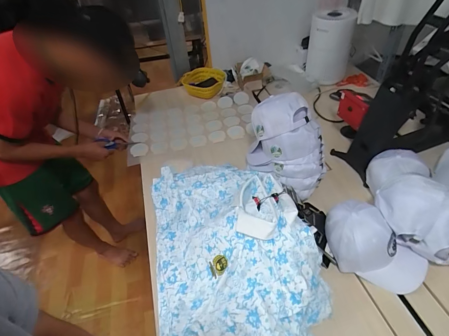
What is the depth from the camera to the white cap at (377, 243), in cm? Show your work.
Edges: (331, 209), (411, 292)
Real size across the view ~ 30.1 cm
Size in pixels = sqrt((411 - 331)**2 + (292 - 209)**2) = 115 px
Focal length ~ 290 px
Distance from the camera = focal length * real size / size in pixels = 290 * 30.1 / 115 = 75.9 cm
